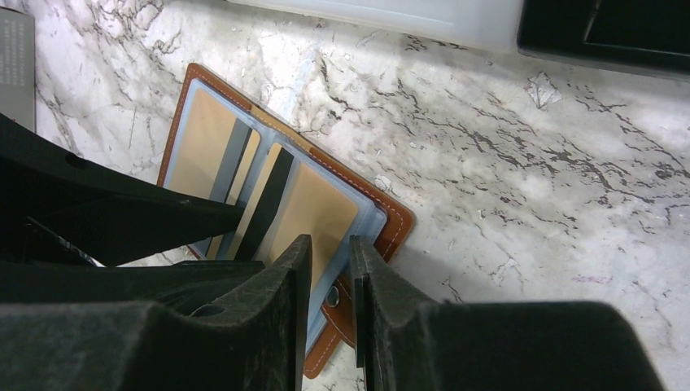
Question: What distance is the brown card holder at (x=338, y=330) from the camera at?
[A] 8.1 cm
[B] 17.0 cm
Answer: [B] 17.0 cm

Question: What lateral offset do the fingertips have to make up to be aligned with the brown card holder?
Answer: right 0.2 cm

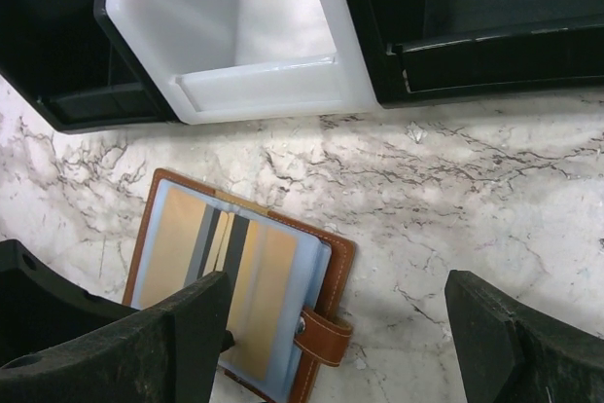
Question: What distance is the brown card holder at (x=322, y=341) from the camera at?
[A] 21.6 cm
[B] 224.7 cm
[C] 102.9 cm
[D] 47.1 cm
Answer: [A] 21.6 cm

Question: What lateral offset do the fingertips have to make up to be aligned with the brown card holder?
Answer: left 1.1 cm

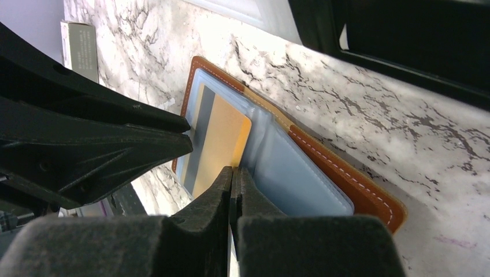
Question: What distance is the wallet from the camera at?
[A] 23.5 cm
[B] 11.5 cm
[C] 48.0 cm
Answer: [B] 11.5 cm

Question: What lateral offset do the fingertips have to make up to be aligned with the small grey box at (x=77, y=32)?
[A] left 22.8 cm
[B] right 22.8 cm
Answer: [A] left 22.8 cm

